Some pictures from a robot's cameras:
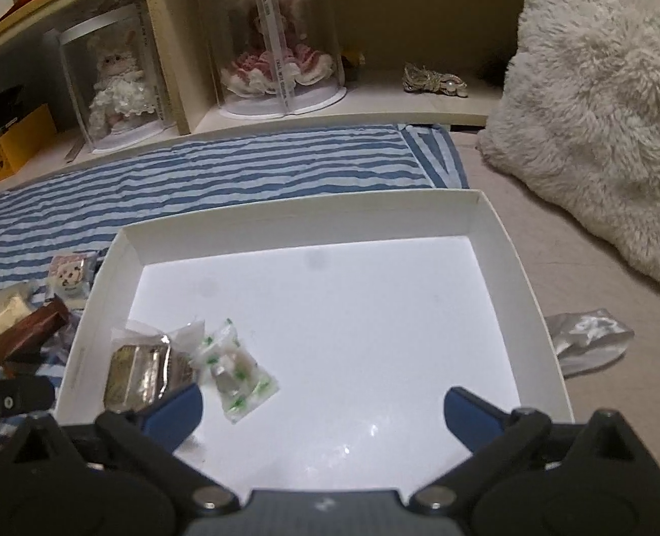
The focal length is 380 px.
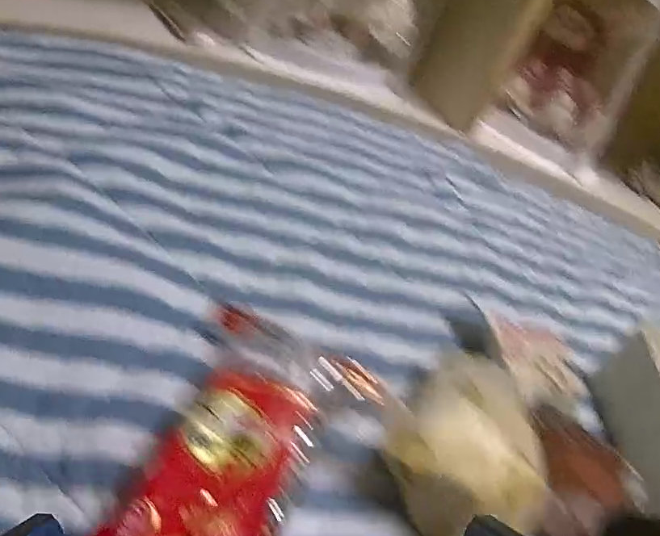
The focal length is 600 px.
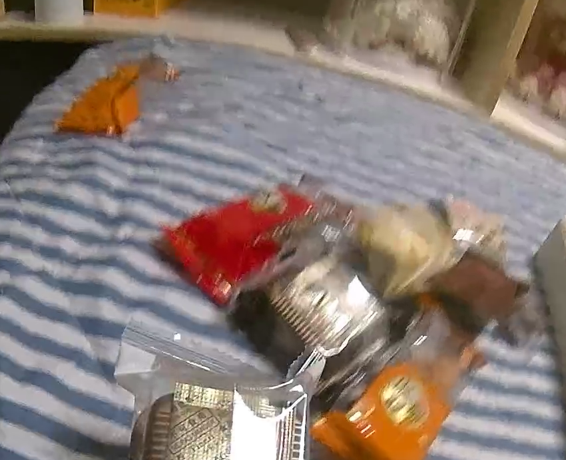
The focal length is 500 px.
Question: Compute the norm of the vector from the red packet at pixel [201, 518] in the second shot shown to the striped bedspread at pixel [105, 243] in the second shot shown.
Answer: ~119 millimetres

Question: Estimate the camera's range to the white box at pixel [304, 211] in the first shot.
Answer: ~309 millimetres

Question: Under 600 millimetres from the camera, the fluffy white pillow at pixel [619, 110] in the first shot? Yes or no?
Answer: Yes

